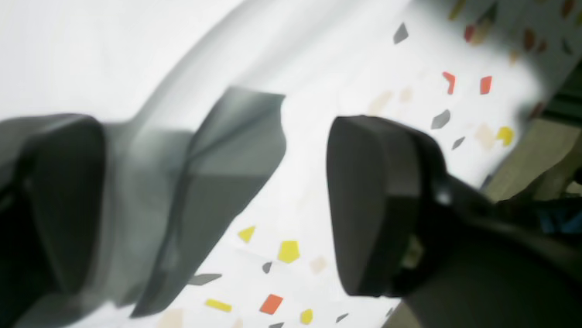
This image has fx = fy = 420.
[INFO] less depth (the surface at (409, 37) vs the surface at (491, 272)): the surface at (491, 272)
[INFO] the surface at (121, 262) depth estimate: 122 millimetres
[INFO] viewer distance to the surface at (326, 315): 188 millimetres
[INFO] the surface at (252, 279) farther than the surface at (220, 205) by: 21 millimetres
[INFO] the surface at (252, 279)–the surface at (409, 37) distance: 100 millimetres
[INFO] the surface at (468, 215) depth: 71 millimetres
[INFO] line length the surface at (220, 205) to the surface at (491, 272): 86 millimetres
[INFO] the surface at (326, 315)–the surface at (468, 215) distance: 131 millimetres
